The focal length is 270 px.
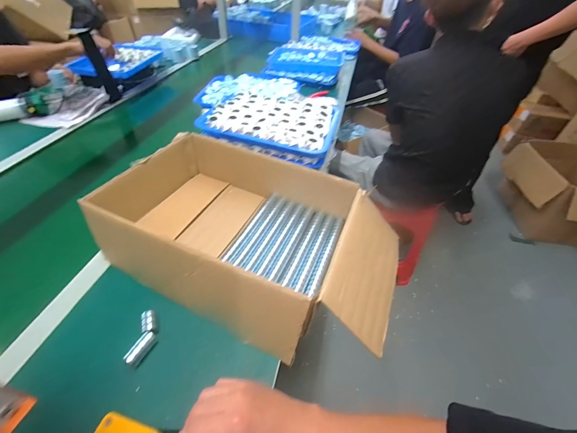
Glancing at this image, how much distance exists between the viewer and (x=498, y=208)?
64.47 inches

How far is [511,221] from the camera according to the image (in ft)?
5.434

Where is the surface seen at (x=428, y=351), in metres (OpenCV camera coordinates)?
(0.612, 0.591, 1.168)

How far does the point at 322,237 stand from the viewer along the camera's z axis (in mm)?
537

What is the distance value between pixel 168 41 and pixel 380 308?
1.652 metres

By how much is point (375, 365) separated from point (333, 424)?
3.062 feet

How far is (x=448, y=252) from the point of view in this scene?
1632 mm

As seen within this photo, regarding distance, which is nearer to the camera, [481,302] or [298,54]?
[298,54]

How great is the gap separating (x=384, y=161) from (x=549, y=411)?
1.535 m

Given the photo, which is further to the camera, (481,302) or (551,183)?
(481,302)

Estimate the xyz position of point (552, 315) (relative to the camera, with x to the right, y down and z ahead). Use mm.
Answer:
(1471, 552, 1486)

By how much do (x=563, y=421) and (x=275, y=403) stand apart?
1.876m

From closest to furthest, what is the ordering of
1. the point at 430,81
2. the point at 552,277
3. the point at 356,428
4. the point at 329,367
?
the point at 356,428 → the point at 430,81 → the point at 329,367 → the point at 552,277

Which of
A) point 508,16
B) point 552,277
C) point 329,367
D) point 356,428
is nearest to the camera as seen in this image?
point 356,428

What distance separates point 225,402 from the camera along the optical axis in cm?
26.6

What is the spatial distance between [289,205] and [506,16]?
155.5 centimetres

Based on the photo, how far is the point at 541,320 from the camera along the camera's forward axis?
149.8 centimetres

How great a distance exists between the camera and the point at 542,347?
145.5 cm

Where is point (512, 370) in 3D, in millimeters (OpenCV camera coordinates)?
(1205, 829, 1437)

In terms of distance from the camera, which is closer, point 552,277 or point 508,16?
point 508,16

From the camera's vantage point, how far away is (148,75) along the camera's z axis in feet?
3.748

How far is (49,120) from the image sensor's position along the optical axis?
85.5 centimetres

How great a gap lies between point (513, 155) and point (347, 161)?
116.2 centimetres
